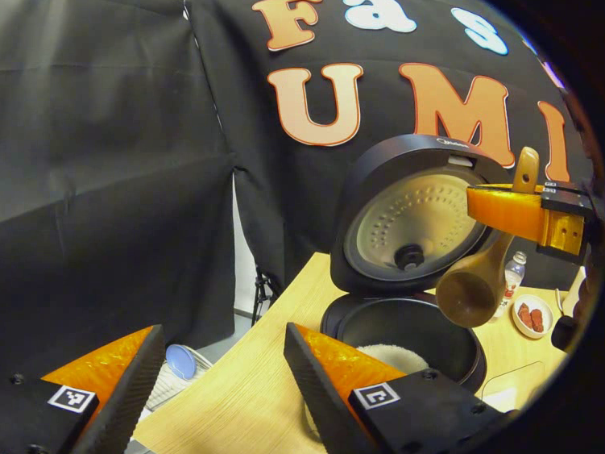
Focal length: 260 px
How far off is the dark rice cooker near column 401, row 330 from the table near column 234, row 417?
0.304 meters
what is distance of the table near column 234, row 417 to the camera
0.287 meters
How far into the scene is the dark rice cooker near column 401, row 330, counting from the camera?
0.378 meters
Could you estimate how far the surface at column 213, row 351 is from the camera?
1.226 meters
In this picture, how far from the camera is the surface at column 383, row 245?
0.336 meters
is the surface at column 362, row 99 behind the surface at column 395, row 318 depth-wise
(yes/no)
yes
